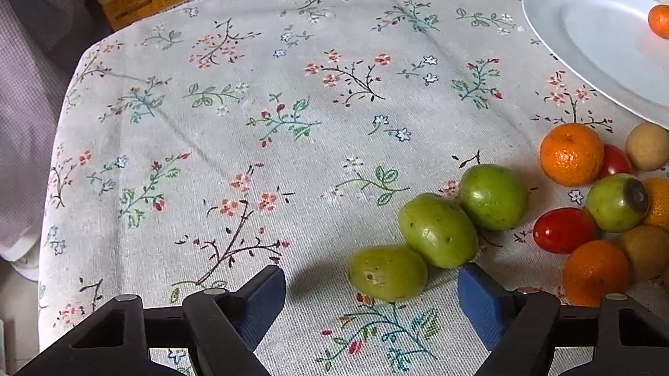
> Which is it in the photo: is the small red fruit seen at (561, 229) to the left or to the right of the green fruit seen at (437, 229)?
right
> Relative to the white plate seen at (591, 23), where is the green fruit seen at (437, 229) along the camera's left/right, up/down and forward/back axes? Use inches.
5.9 to the left, 5.6 down and 4.6 back
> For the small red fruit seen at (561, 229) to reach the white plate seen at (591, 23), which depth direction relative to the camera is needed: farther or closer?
farther
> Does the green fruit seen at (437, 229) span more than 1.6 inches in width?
No.
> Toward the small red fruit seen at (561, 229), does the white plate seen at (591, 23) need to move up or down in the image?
down
